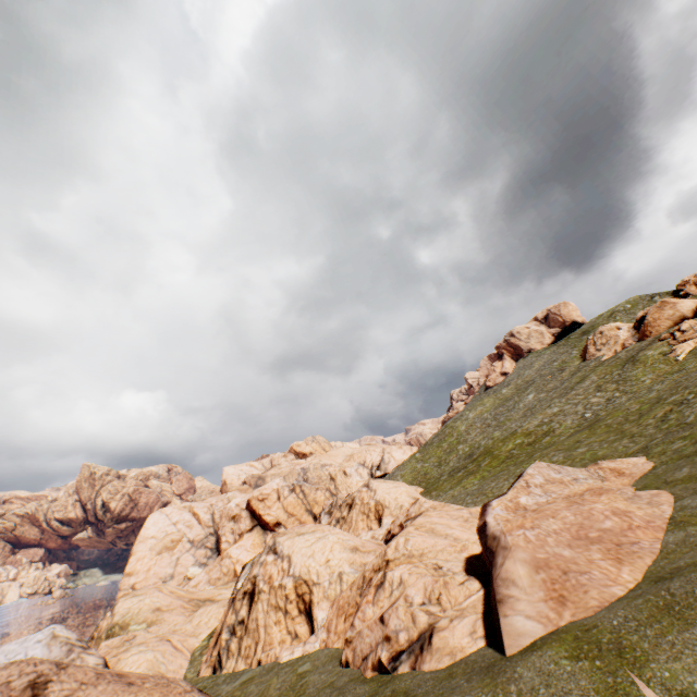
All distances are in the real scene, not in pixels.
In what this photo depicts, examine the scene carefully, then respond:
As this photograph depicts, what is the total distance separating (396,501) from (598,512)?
981 inches

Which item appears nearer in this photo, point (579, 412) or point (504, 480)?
point (504, 480)

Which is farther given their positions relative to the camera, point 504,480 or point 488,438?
point 488,438

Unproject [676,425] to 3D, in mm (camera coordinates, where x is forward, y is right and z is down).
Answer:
(21688, 20434, 4778)

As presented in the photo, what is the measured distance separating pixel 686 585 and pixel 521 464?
104 feet

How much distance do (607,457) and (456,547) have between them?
47.2ft

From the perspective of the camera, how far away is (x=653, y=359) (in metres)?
47.3

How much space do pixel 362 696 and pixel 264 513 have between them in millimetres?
68911

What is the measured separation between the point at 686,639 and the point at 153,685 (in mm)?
15809

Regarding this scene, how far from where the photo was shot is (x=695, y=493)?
11180 mm

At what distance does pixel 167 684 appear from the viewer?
1260 centimetres

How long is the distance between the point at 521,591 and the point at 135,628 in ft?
126

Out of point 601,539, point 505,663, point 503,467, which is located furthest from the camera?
point 503,467

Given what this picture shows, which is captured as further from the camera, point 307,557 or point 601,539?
point 307,557

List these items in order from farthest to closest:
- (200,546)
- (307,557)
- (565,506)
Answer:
(200,546) → (307,557) → (565,506)

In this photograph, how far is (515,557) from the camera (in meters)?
9.16

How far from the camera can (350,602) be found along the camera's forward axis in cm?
1645

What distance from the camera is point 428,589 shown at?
12250 mm

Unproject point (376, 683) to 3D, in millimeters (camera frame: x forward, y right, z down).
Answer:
(9781, 779, 9399)

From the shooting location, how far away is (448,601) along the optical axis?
37.1 feet

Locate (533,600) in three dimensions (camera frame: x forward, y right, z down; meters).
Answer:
(7.92, 4.19, 5.73)

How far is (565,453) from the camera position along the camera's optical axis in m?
29.4

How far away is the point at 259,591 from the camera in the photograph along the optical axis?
2128 centimetres
